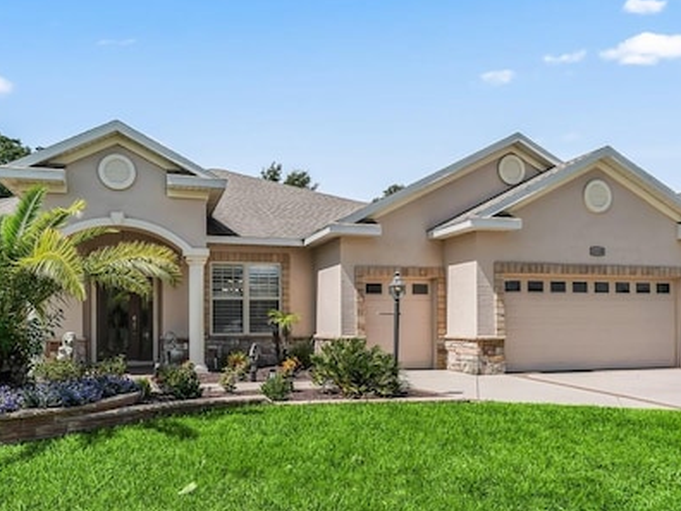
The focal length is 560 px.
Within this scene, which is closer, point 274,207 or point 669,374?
point 669,374

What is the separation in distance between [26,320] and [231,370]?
416cm

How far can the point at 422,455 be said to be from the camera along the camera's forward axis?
257 inches

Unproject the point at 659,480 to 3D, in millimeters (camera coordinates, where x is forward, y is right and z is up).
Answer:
(5926, 3224, -2312)

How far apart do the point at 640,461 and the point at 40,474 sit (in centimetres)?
662

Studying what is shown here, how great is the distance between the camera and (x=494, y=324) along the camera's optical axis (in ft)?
46.6

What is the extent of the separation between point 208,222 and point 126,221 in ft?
9.04

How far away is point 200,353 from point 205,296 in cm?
181

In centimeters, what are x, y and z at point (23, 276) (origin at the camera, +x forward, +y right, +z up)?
(774, -460, -30)

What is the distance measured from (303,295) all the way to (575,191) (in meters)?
7.64

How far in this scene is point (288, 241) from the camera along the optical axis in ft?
50.9

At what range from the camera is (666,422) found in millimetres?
8326

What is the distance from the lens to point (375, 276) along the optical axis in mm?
14931

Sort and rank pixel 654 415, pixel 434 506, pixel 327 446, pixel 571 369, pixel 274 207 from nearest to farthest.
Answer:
pixel 434 506
pixel 327 446
pixel 654 415
pixel 571 369
pixel 274 207

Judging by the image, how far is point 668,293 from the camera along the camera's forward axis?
1629 cm

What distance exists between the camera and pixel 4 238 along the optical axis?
778 centimetres

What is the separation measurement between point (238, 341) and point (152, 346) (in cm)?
236

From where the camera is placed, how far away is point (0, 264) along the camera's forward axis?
761 centimetres

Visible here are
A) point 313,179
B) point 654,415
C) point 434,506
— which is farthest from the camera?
point 313,179

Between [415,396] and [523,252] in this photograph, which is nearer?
[415,396]

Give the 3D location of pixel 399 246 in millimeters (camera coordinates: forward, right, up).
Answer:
(15338, 1532, 189)

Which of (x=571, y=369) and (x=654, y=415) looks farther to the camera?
(x=571, y=369)

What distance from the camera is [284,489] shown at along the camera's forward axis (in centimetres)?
536
